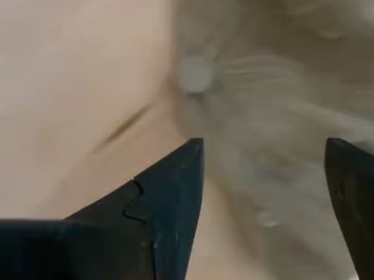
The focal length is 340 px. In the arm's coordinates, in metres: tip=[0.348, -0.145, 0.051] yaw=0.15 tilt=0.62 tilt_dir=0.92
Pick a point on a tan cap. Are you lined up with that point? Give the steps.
Tan cap: pixel (326, 81)
Where the gripper would land, going straight down: (191, 142)
Gap right in the picture ≈ 0.066 m
Gap up in the picture ≈ 0.029 m
Picture right, in the arm's axes = (cos(yaw), sin(yaw)) = (cos(0.15), sin(0.15)) = (0.989, 0.149)
Picture up, in the arm's axes = (-sin(yaw), cos(yaw)) = (-0.149, 0.989)
Move = gap right · picture right + gap up · picture up = 0.066 · (0.989, 0.149) + 0.029 · (-0.149, 0.989) = (0.061, 0.039) m
Target = tip + move = (0.348, -0.145) + (0.061, 0.039) = (0.409, -0.106) m
Length of the move = √(0.061² + 0.039²) = 0.072 m
Lined up (within 0.02 m)? 0.072 ≥ 0.02, so no
